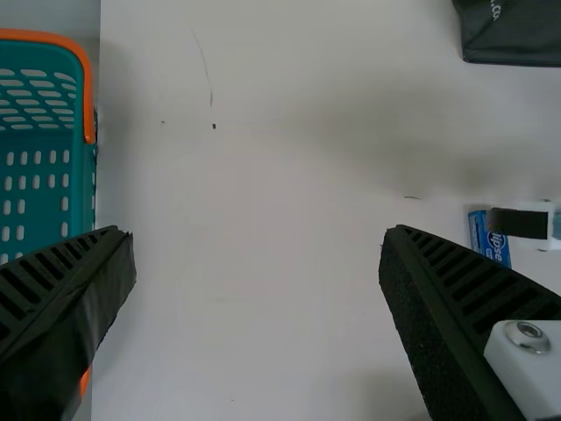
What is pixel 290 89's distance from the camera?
1.407 ft

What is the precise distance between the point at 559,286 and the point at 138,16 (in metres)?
0.629

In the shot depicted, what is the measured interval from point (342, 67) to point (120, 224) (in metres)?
0.334

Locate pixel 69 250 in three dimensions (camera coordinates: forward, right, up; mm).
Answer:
(90, -56, -12)

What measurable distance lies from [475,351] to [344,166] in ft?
1.188

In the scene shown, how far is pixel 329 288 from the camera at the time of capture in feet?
1.258

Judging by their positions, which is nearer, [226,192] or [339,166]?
[226,192]

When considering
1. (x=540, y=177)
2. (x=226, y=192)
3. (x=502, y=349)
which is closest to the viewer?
(x=502, y=349)

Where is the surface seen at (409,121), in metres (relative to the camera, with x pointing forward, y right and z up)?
(0.448, 0.170, 0.110)

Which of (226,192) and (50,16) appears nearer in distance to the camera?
(226,192)

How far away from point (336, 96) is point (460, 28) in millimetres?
232

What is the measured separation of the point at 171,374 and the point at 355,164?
1.011 feet

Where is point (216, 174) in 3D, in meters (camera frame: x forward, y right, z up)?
(0.390, -0.073, 0.034)

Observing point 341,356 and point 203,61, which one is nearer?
point 341,356

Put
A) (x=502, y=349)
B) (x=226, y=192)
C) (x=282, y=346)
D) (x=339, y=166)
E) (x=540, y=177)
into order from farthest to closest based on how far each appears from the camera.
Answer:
1. (x=540, y=177)
2. (x=339, y=166)
3. (x=226, y=192)
4. (x=282, y=346)
5. (x=502, y=349)

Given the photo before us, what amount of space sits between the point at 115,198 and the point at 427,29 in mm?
474

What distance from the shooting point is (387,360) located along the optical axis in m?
0.376

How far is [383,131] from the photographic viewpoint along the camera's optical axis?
0.438 meters

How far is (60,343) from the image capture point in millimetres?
70

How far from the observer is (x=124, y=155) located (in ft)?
1.241

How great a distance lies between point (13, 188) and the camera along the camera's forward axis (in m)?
0.481

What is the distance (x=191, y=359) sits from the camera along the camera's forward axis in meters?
0.344

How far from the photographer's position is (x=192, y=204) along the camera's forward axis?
0.378 metres
